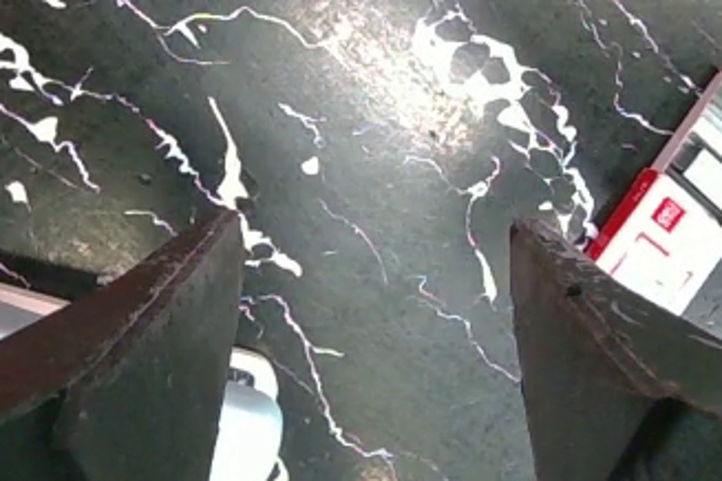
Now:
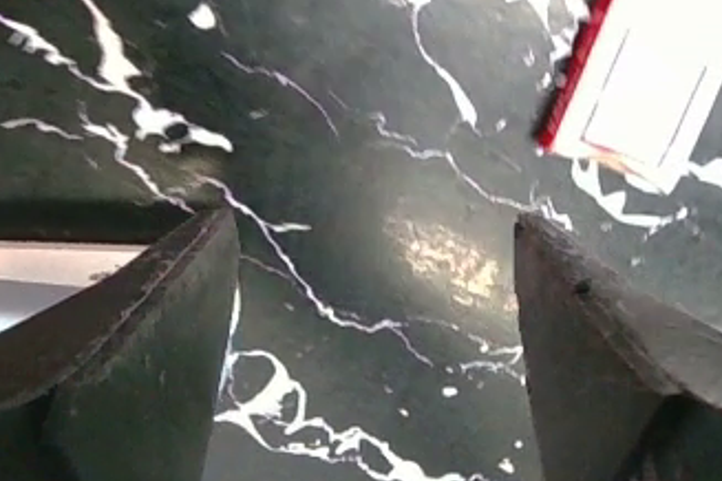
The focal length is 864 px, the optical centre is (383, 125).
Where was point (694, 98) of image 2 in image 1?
hidden
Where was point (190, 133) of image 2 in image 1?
[272, 255]
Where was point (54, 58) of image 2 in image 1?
[183, 168]
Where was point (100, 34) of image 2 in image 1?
[227, 158]
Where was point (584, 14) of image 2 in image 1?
[593, 233]
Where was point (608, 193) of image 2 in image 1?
hidden
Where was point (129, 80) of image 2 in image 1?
[237, 200]
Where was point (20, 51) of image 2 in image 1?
[159, 155]
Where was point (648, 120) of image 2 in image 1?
hidden
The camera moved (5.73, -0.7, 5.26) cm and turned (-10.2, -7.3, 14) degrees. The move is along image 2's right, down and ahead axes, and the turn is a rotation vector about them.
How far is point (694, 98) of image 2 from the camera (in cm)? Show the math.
In image 1: hidden, so can't triangulate
Estimated depth ~ 23.8 cm
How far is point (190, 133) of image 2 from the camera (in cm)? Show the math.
In image 1: (272, 255)
Lens distortion: small
Without the rotation = (272, 255) rotated by (10.2, 7.3, -14) degrees = (398, 110)
Shift in x = 398 - 190 = 208 px
Pixels from centre = 398 - 383 = 15 px
Depth = (focal length * move right - pixels from centre * move ahead) / shift = (864 * 5.73 - 15 * 5.26) / 208 = (4950.72 - 78.9) / 208 = 4871.82 / 208 = 23.4 cm
